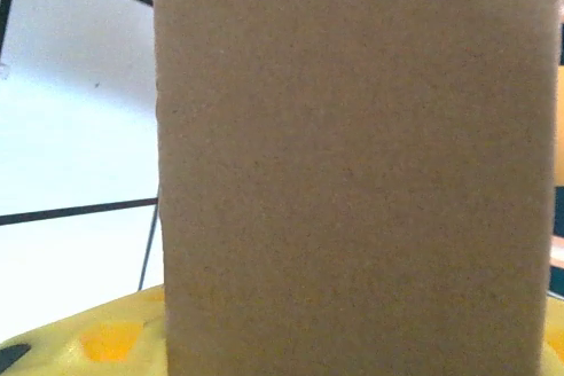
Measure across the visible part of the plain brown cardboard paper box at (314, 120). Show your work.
Physical span ≈ 4.9 cm
Endpoints: (159, 120), (553, 120)
Apparent span = 553 - 159 = 394 px
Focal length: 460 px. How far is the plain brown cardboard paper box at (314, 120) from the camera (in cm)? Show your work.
Distance = focal length × physical span / apparent span = 460 × 4.9 / 394 = 5.7 cm
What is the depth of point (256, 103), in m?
0.06
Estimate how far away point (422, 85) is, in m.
0.06
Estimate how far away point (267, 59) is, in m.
0.06
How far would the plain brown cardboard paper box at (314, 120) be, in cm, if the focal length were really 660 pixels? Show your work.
Distance = focal length × physical span / apparent span = 660 × 4.9 / 394 = 8.2 cm
